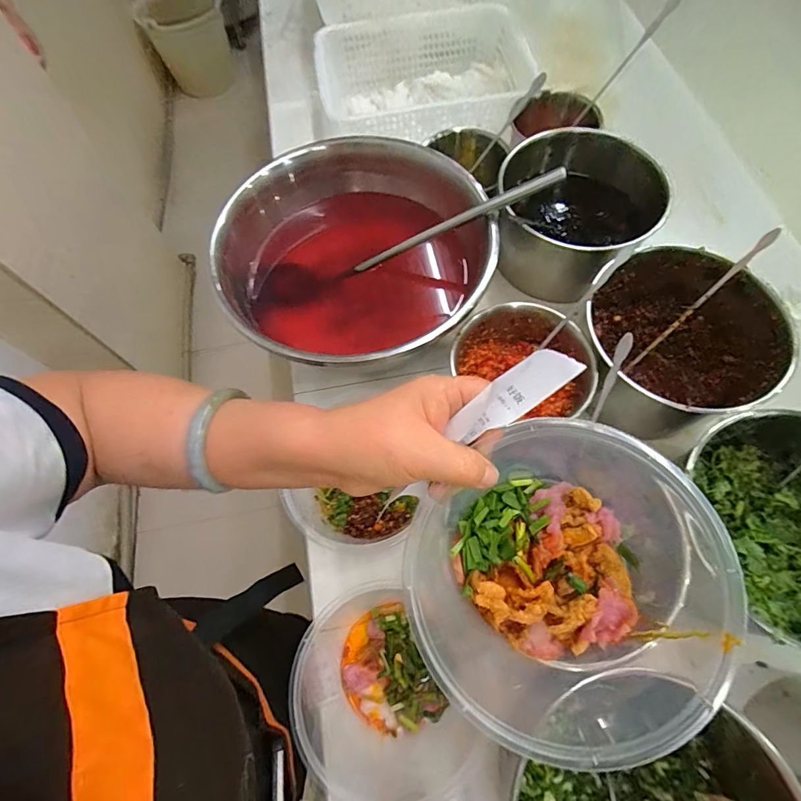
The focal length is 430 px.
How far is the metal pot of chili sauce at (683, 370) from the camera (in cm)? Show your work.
Edges: (590, 340), (798, 340)
Physical size ≈ 25.8 cm
Apparent size = 798 − 590 = 208 px
Depth = focal length × physical size ÷ apparent size = 430 × 25.8 ÷ 208 = 53.3 cm
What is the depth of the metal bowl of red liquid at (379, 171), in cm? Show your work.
Edges: (209, 251), (499, 251)
Physical size ≈ 40.1 cm
Apparent size = 499 − 209 = 290 px
Depth = focal length × physical size ÷ apparent size = 430 × 40.1 ÷ 290 = 59.5 cm
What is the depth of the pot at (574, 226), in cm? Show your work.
Edges: (567, 127), (567, 304)
Physical size ≈ 25.0 cm
Apparent size = 304 − 127 = 177 px
Depth = focal length × physical size ÷ apparent size = 430 × 25.0 ÷ 177 = 60.7 cm
